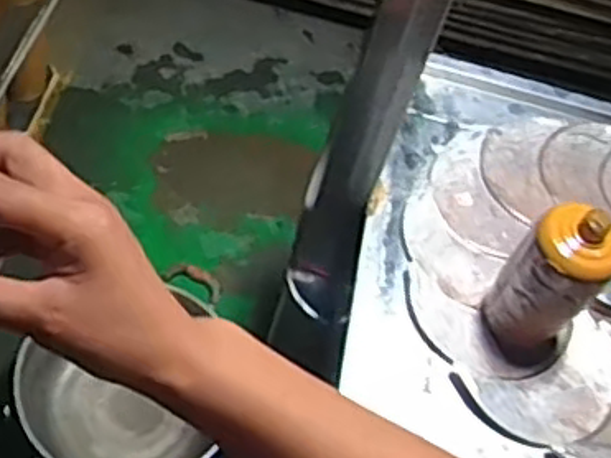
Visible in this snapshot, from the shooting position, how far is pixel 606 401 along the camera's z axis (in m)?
0.920

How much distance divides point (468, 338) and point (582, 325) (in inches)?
5.03

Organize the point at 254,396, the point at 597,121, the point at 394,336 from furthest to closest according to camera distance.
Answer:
the point at 597,121
the point at 394,336
the point at 254,396

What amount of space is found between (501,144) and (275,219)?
73.5 cm

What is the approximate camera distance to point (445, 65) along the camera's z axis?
1.135m

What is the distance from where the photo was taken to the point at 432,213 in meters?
1.012

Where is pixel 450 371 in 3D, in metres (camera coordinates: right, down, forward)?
(0.142, 0.140, 0.916)

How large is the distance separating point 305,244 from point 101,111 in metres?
0.871

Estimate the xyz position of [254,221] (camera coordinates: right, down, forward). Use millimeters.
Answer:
(-97, -14, 1753)

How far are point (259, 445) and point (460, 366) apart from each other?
1.696 ft

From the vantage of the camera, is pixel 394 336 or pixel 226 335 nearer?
pixel 226 335

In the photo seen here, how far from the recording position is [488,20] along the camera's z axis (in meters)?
2.041

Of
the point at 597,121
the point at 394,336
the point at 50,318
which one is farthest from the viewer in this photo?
the point at 597,121

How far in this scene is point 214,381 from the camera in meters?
0.421

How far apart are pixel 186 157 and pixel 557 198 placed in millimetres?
939

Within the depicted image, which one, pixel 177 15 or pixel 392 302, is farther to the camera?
pixel 177 15

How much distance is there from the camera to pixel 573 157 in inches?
43.79

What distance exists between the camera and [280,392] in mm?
434

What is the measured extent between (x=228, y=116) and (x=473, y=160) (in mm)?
947

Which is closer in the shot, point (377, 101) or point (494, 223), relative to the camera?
point (377, 101)

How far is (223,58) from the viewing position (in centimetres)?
208.8

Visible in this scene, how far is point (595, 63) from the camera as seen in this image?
6.978ft

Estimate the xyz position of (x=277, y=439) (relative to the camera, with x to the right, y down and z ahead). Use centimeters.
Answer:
(-1.3, 9.5, 42.4)
